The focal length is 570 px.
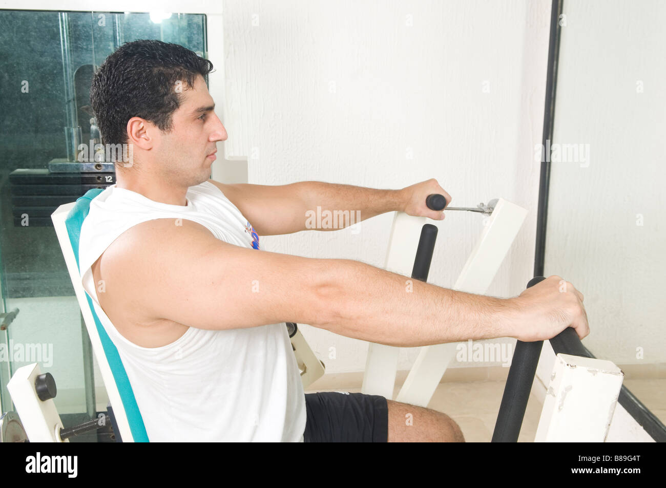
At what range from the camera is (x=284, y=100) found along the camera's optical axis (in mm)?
2365

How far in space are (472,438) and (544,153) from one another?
1.23 metres

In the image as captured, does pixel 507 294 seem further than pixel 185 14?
Yes

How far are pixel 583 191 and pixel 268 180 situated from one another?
123cm

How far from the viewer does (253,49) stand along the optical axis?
7.58 feet

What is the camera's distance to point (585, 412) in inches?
26.1

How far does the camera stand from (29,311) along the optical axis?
2.24 m

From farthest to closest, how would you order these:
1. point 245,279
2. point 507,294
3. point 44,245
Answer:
point 507,294 → point 44,245 → point 245,279

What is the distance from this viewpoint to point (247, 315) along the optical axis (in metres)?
0.93

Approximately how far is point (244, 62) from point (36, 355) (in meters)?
1.43

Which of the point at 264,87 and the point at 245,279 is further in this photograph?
the point at 264,87

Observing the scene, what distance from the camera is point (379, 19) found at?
235cm

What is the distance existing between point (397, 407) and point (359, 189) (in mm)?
645

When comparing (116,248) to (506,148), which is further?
(506,148)

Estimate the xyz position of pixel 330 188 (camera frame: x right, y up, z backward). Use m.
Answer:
(-0.01, 0.17, -1.72)

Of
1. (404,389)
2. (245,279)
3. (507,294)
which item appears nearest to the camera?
(245,279)

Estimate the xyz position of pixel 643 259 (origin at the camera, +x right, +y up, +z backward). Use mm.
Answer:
(839, -43, -1542)

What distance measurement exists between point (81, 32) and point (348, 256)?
4.50 ft

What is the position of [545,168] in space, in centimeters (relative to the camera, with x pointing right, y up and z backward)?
(91, 32, -243)

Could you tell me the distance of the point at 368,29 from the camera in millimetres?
2357

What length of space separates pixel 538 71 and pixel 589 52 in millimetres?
477

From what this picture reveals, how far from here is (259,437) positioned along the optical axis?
1.17 metres

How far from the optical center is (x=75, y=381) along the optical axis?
2326 mm
